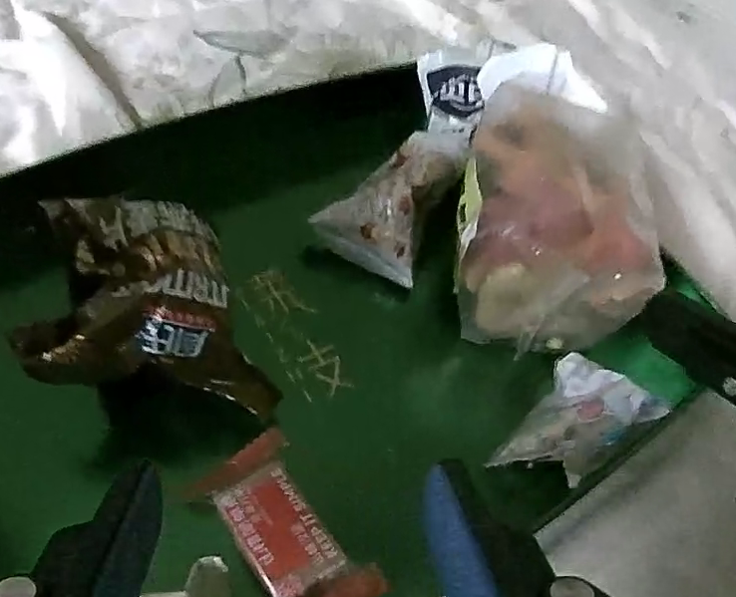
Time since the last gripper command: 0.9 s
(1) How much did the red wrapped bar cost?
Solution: The photo doesn't show a price, so I can't tell.
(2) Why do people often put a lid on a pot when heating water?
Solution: A lid keeps the heat in, so the water boils sooner.
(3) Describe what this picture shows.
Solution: Several snack packets and wrappers, including a crumpled brown one, a red bar and some clear or pale bags, lie on a dark green surface with pale cloth behind it and gripper jaws at the bottom.
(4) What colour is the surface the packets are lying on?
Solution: It is dark green.
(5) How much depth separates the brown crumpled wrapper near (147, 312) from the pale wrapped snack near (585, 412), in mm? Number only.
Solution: 29
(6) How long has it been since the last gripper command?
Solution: It has been 0.9 s.
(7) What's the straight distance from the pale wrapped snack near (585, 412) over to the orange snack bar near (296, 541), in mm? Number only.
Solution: 101
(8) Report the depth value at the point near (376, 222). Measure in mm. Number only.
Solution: 241
